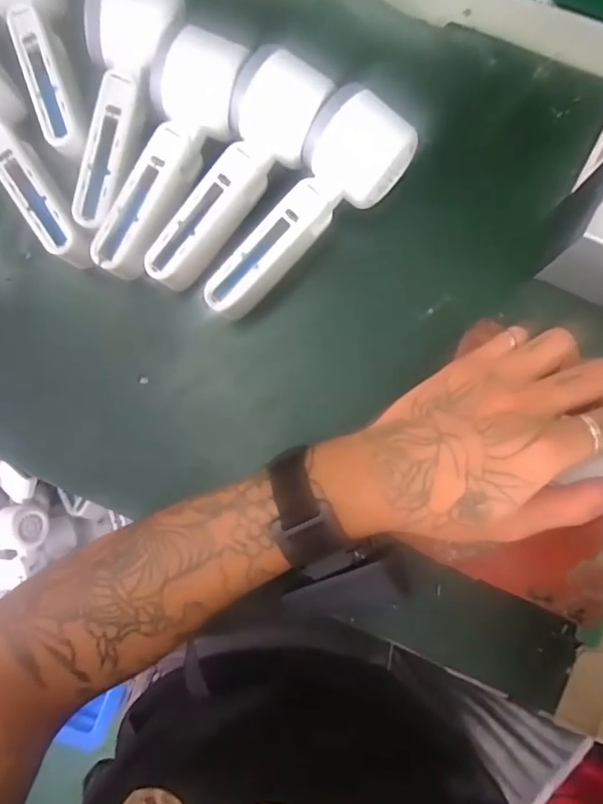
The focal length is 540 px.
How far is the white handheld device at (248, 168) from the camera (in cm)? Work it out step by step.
Edges: (301, 59), (178, 290)
Actual span ≈ 17.1 cm
Apparent span = √((301 - 178)² + (290 - 59)²) = 262 px
Depth = focal length × actual span / apparent span = 540 × 17.1 / 262 = 35.2 cm
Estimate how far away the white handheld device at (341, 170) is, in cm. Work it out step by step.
Edges: (377, 96), (228, 319)
Actual span ≈ 17.4 cm
Apparent span = √((377 - 228)² + (319 - 96)²) = 268 px
Depth = focal length × actual span / apparent span = 540 × 17.4 / 268 = 35.1 cm
